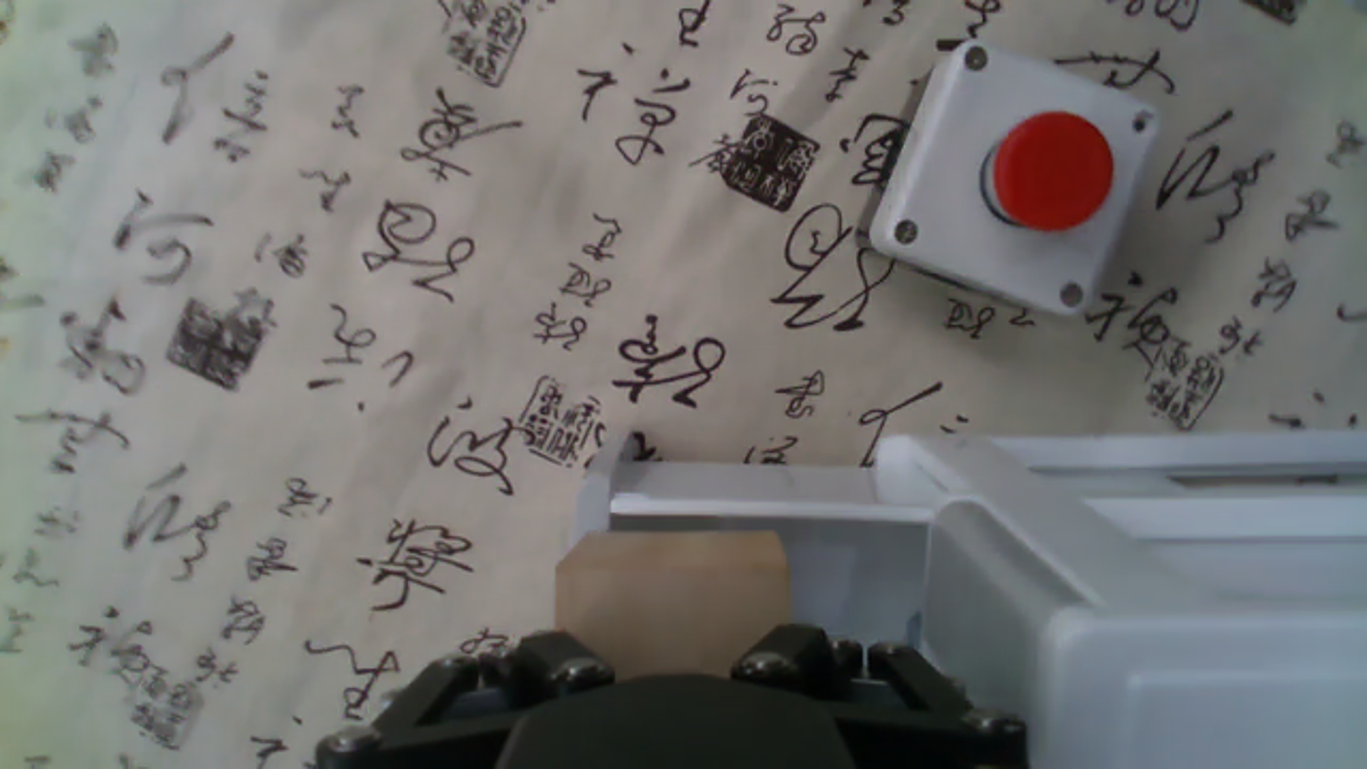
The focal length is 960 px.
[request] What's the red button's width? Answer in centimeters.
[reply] 3.2 centimetres
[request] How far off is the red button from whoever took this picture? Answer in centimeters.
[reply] 26.8 centimetres
